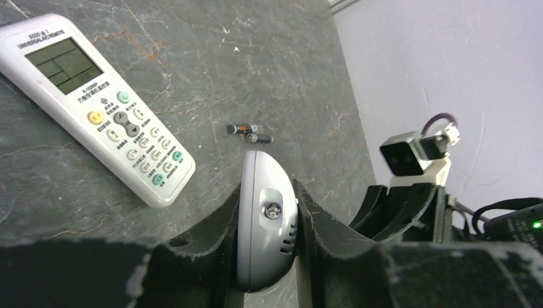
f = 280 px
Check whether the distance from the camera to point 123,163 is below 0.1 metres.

nope

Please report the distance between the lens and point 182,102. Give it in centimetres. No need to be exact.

25 centimetres

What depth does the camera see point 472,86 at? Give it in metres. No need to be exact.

0.67 metres

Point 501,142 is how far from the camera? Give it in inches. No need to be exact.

25 inches

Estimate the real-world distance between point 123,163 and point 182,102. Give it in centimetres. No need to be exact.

10 centimetres

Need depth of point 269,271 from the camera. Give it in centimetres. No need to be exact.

8 centimetres

